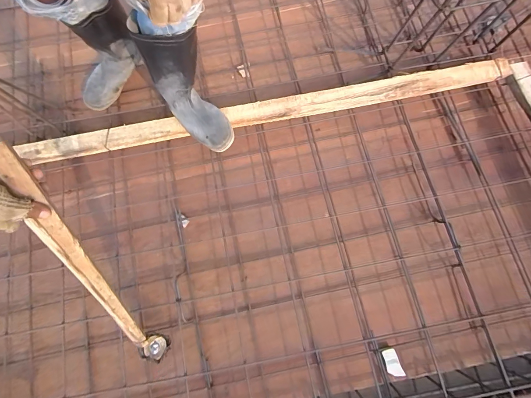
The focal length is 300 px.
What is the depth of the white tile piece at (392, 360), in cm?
80.2
